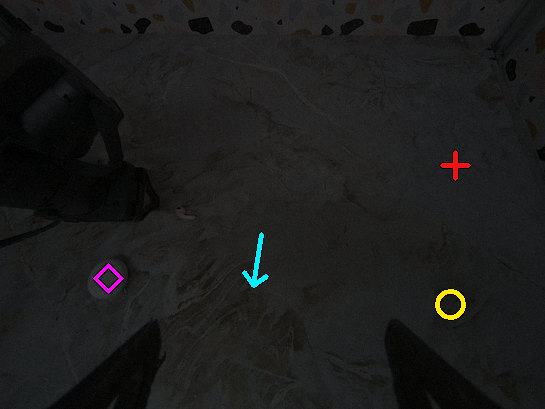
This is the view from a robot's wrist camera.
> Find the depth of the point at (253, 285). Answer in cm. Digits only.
31.2
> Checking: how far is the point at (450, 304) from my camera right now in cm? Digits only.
28.8
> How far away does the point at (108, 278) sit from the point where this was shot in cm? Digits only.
30.9
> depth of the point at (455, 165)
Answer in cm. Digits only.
36.2
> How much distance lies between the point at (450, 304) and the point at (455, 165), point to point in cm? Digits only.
20.3
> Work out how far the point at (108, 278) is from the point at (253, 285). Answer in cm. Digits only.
19.5
